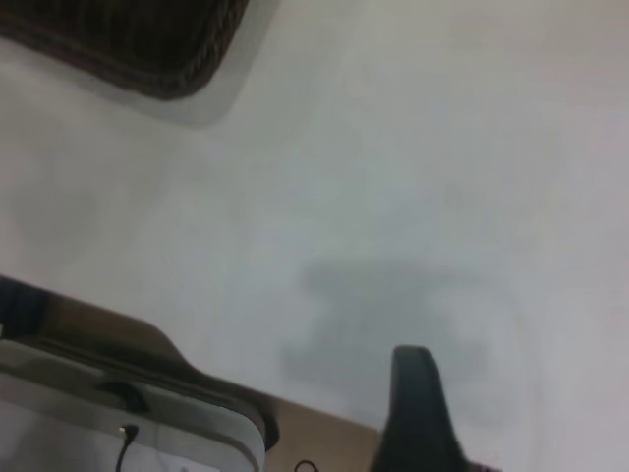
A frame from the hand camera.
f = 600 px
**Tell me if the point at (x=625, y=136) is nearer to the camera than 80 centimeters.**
Yep.

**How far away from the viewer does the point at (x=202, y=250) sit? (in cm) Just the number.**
49.1

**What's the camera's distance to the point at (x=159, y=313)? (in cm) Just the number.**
48.7

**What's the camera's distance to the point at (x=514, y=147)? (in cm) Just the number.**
50.4

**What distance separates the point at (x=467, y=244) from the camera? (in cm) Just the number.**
49.8

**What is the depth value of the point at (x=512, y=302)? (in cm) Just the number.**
49.7

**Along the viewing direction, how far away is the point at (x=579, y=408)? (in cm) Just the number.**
49.4

